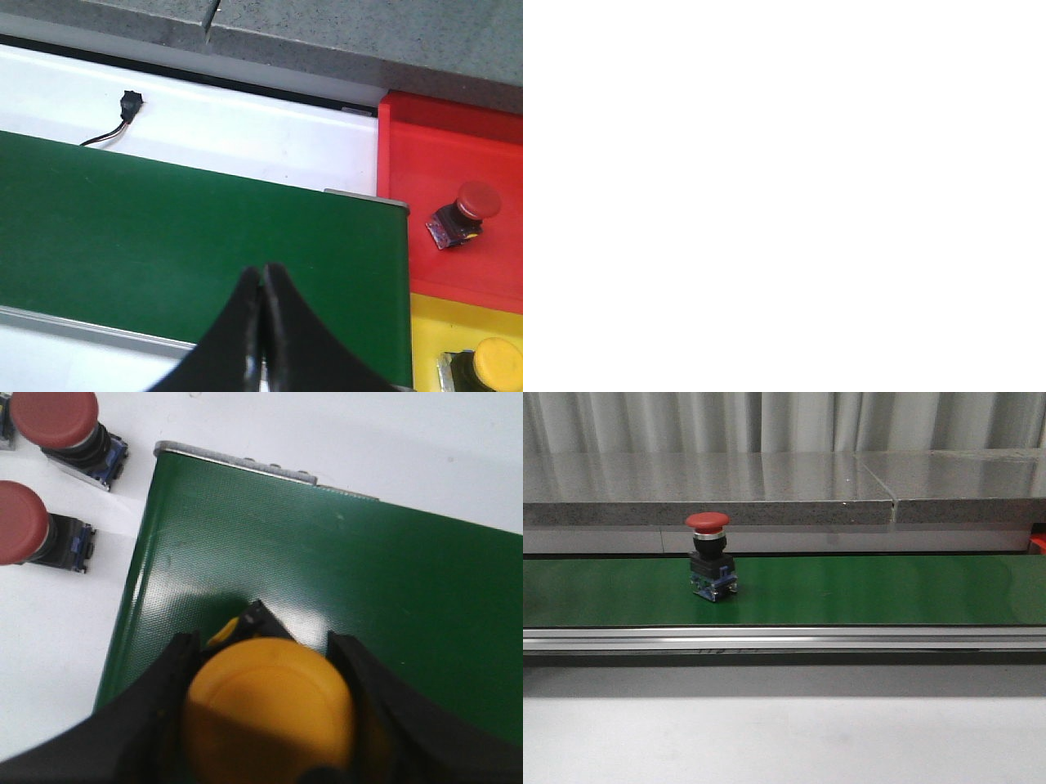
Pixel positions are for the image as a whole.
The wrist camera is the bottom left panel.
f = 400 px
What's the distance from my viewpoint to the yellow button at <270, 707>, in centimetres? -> 9.3 cm from the camera.
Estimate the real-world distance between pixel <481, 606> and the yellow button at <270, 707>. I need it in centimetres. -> About 15.2 cm.
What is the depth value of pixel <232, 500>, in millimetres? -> Around 194 mm.
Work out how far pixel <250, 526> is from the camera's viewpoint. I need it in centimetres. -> Close to 19.3 cm.
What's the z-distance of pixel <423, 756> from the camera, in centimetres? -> Depth: 6.7 cm.
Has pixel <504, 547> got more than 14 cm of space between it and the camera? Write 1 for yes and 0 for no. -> 1
